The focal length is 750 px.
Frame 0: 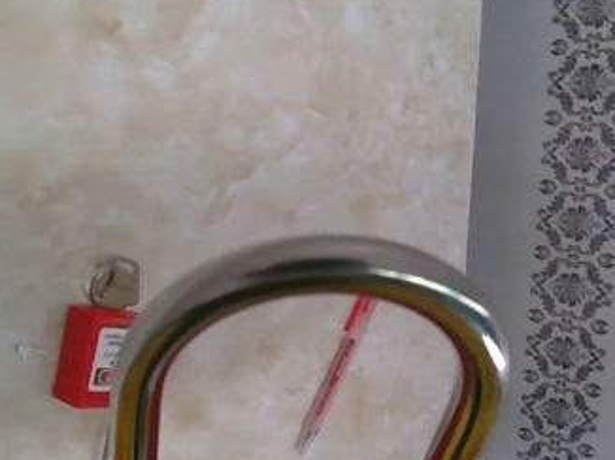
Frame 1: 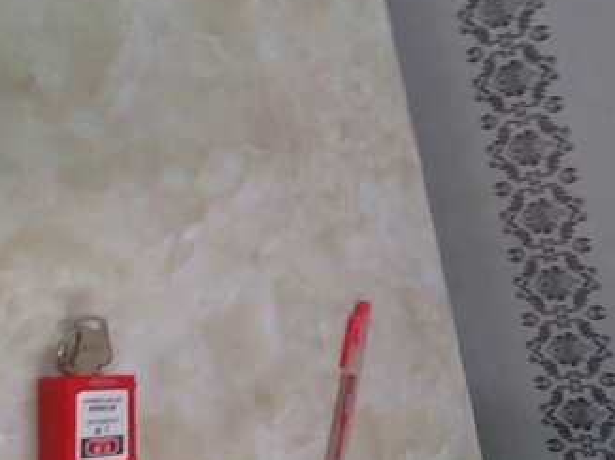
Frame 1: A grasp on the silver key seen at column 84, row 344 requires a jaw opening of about one inch.
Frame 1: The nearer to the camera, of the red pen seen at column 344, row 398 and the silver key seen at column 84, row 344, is the silver key.
